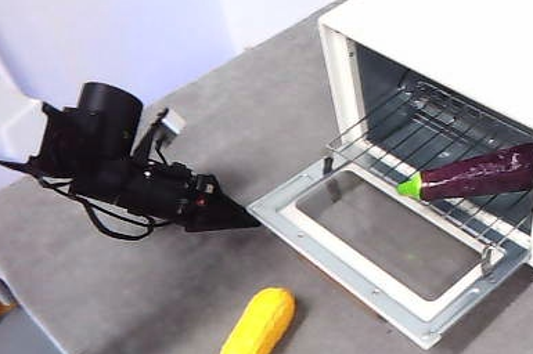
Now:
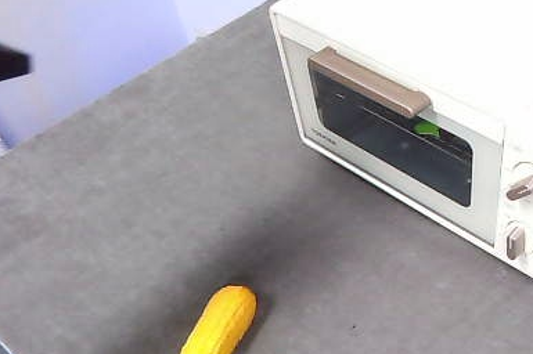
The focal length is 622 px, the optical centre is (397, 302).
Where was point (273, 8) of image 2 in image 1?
[321, 20]
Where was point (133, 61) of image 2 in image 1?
[182, 70]
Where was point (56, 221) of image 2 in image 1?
[106, 222]
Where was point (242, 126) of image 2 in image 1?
[286, 134]
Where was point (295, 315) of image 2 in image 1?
[332, 319]
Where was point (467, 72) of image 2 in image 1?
[509, 83]
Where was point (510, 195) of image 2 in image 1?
out of view
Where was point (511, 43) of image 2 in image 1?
out of view
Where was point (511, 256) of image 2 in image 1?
out of view
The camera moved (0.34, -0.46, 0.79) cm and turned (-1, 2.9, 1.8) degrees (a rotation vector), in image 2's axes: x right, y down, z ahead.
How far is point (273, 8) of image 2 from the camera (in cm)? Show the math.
In image 1: (321, 20)
Lens distortion: small
Corrected for the turn = (321, 20) rotated by (1, -2.9, -1.8) degrees = (279, 8)
Disparity in x = 279 − 273 = 6 px, too small to triangulate
Depth ≈ 64.0 cm
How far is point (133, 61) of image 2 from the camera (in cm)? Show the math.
In image 1: (182, 70)
Lens distortion: small
Corrected for the turn = (182, 70) rotated by (1, -2.9, -1.8) degrees = (137, 60)
Disparity in x = 137 − 133 = 4 px, too small to triangulate
Depth ≈ 155.6 cm
